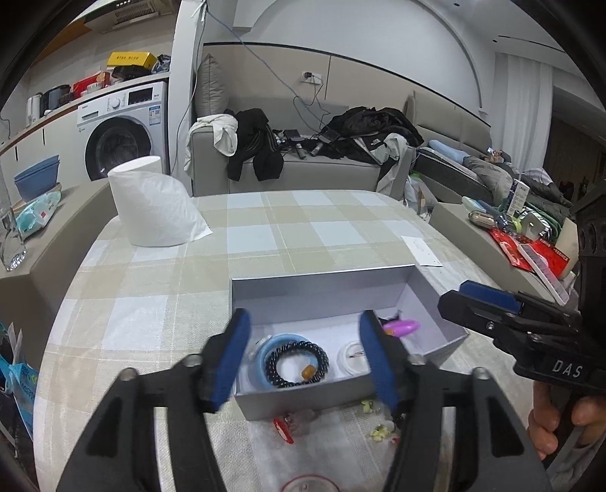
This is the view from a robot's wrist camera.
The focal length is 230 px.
Q: Could you estimate how far pixel (262, 452) is from the camera in millimetres? Return JSON.
A: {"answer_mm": 123}
Q: Which object has the greater depth, pixel (272, 396) or pixel (377, 75)? Return JSON.
A: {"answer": "pixel (377, 75)"}
Q: What's the 3D distance pixel (351, 128) to pixel (355, 300) in millimetres? Return JSON.
A: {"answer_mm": 1400}
Q: Range to pixel (351, 128) in millimetres? Return JSON.
A: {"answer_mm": 1298}
Q: State how much farther from the camera pixel (141, 256) is than pixel (153, 386). (Unit: millimetres) Return JSON.
A: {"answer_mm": 216}
Q: From where this photo was taken, how far away is pixel (355, 300) in millimetres? Return JSON.
A: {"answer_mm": 229}
